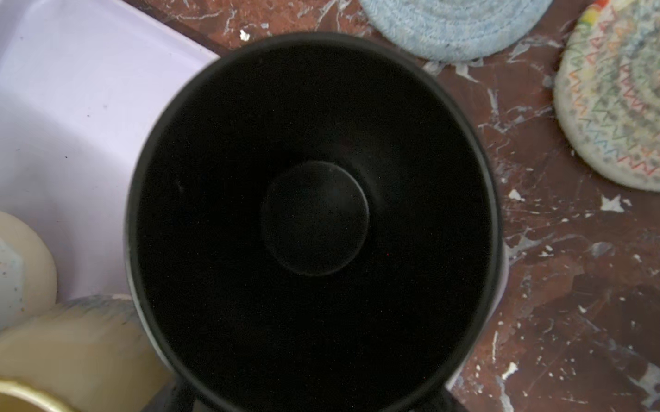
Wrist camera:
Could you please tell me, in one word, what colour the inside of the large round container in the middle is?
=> Black
What distance separates the black cup at x=313, y=218 from the camera in centimeters? Round it. Digits only.
=> 17
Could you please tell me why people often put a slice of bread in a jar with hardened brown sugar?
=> The bread gives moisture to the sugar, which helps it become soft again.
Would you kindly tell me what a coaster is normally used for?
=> A coaster is normally placed under a drink to protect the surface beneath it.
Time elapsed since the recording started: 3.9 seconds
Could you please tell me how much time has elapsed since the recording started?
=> The elapsed time is 3.9 seconds.
i need the depth for point x=123, y=303
(in centimeters) Round it. Digits only.
=> 13
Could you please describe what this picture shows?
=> A round black container is seen from above, with a pale lilac tray, some cream-coloured items and two round coiled mats around it on a reddish-brown marbled surface.
